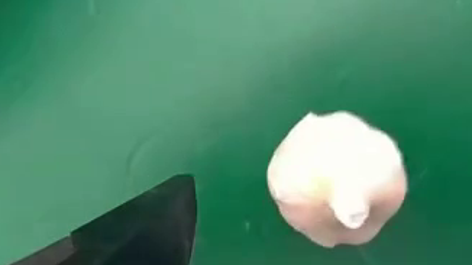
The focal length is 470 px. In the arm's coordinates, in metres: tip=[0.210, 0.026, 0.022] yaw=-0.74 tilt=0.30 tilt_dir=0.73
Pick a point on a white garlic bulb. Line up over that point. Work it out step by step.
White garlic bulb: pixel (335, 178)
Spot straight below the gripper: (331, 193)
Error right in the image ≈ 0.001 m
Error up in the image ≈ 0.003 m
Image right, in the arm's axes = (cos(yaw), sin(yaw)) = (cos(-0.74), sin(-0.74)) = (0.738, -0.674)
Image up, in the arm's axes = (-sin(yaw), cos(yaw)) = (0.674, 0.738)
Move = error right · image right + error up · image up = 0.001 · (0.738, -0.674) + 0.003 · (0.674, 0.738) = (0.003, 0.002) m
New position = tip + move = (0.210, 0.026) + (0.003, 0.002) = (0.213, 0.028) m
Distance to move = √(0.003² + 0.002²) = 0.004 m
Already lined up (within 0.02 m)? 0.004 < 0.02, so yes
